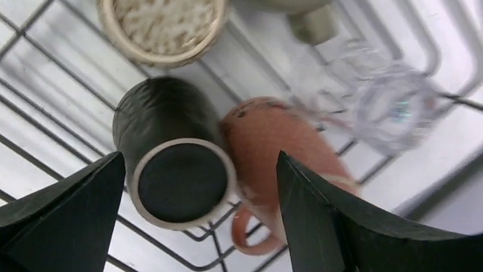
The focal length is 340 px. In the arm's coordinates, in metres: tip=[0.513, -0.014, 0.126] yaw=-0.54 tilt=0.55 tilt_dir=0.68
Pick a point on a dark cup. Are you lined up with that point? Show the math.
Dark cup: at (180, 170)
Going straight down, the gripper lands at: (196, 152)
Error right in the image ≈ -0.007 m
Error up in the image ≈ -0.009 m
Image right, in the arm's axes = (cos(yaw), sin(yaw)) = (cos(-0.54), sin(-0.54)) = (0.858, -0.514)
Image up, in the arm's axes = (-sin(yaw), cos(yaw)) = (0.514, 0.858)
Move = error right * image right + error up * image up = -0.007 * (0.858, -0.514) + (-0.009) * (0.514, 0.858) = (-0.011, -0.004) m
New position = tip + move = (0.513, -0.014) + (-0.011, -0.004) = (0.502, -0.018) m
Length of the move = sqrt((-0.011)^2 + (-0.004)^2) = 0.012 m
Lined up (within 0.02 m)? 0.012 < 0.02, so yes
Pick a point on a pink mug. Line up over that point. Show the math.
Pink mug: at (263, 126)
Going straight down, the gripper lands at: (196, 152)
Error right in the image ≈ 0.046 m
Error up in the image ≈ -0.006 m (measured in the arm's xy plane; from this camera angle, the point appears above the landing spot)
Image right, in the arm's axes = (cos(yaw), sin(yaw)) = (cos(-0.54), sin(-0.54)) = (0.858, -0.514)
Image up, in the arm's axes = (-sin(yaw), cos(yaw)) = (0.514, 0.858)
Move = error right * image right + error up * image up = 0.046 * (0.858, -0.514) + (-0.006) * (0.514, 0.858) = (0.036, -0.029) m
New position = tip + move = (0.513, -0.014) + (0.036, -0.029) = (0.549, -0.043) m
Length of the move = sqrt(0.036^2 + (-0.029)^2) = 0.046 m
Lined up to begin with (within 0.02 m)? 0.046 >= 0.02, so no
